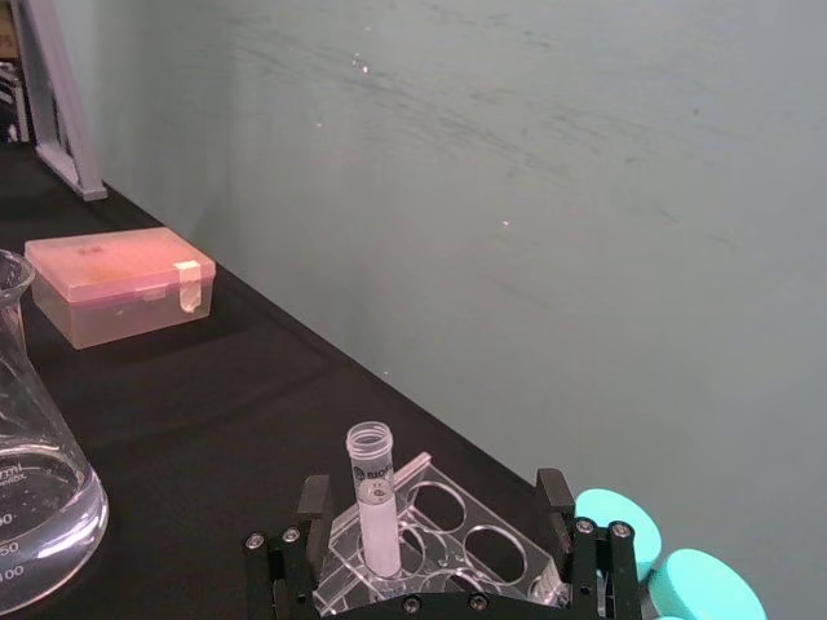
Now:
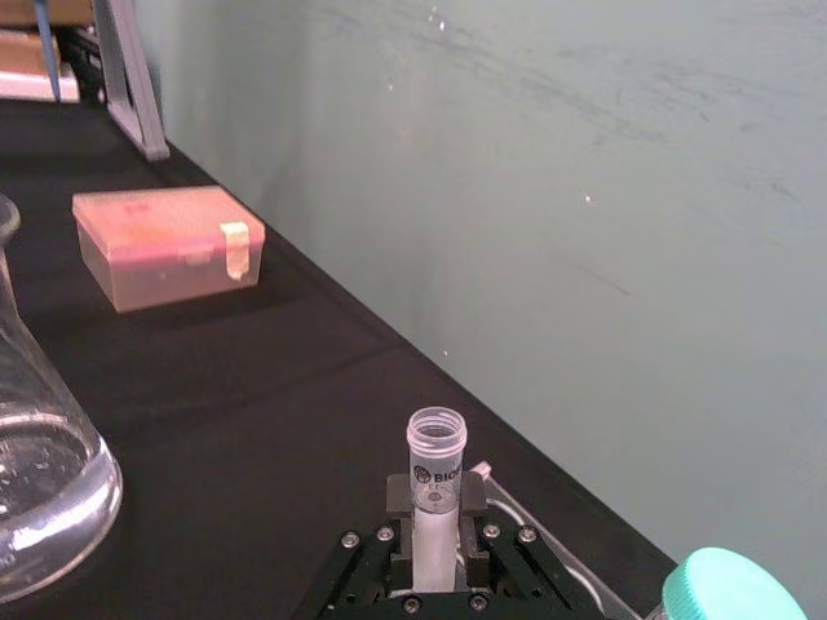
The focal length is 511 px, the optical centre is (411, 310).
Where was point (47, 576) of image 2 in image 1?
[45, 589]
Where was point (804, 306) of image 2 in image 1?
[687, 309]
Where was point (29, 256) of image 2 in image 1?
out of view
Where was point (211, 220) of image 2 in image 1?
[163, 259]
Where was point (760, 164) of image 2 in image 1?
[643, 191]
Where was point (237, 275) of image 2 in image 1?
[190, 309]
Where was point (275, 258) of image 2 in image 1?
[223, 290]
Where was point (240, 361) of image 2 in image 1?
[201, 387]
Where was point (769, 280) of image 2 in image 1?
[658, 288]
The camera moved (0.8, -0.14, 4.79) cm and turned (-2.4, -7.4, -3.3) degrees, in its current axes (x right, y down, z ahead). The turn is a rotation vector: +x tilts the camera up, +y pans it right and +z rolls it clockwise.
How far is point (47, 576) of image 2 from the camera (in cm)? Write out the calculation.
Same point in image 1: (45, 589)
Lens distortion: small
With the camera's turn undone = (45, 589) rotated by (2.4, 7.4, 3.3) degrees = (130, 524)
Parallax in x = 130 - 47 = 83 px
Pixels from centre = 130 - 411 = -281 px
Depth = (focal length · move right - pixels from centre · move ahead) / parallax = (511 · 0.8 - (-281) · 4.79) / 83 = (408.8 - (-1345.99)) / 83 = 1754.79 / 83 = 21.1 cm
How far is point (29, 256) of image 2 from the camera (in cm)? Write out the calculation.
Same point in image 1: out of view, so can't triangulate
Estimated depth ≈ 38.5 cm
